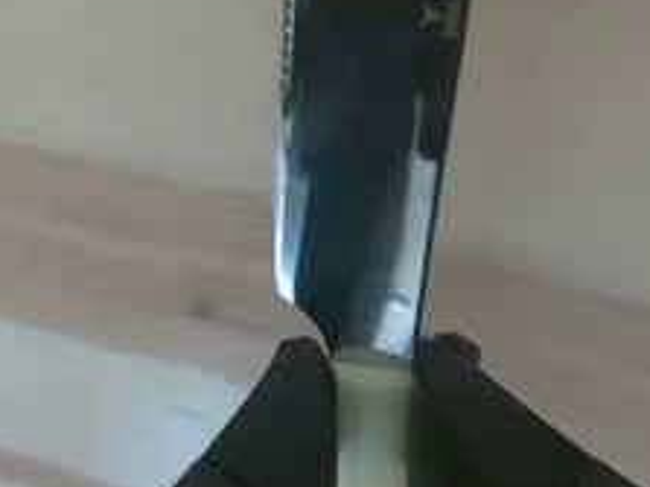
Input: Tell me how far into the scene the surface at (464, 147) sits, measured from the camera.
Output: about 0.146 meters
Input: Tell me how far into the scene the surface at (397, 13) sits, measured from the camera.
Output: about 0.087 meters
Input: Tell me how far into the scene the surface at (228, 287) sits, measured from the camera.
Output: about 0.166 meters
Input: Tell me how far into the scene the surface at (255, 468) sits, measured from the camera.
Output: about 0.074 meters
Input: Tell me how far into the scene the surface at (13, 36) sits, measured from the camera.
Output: about 0.147 meters
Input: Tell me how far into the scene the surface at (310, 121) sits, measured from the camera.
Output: about 0.091 meters
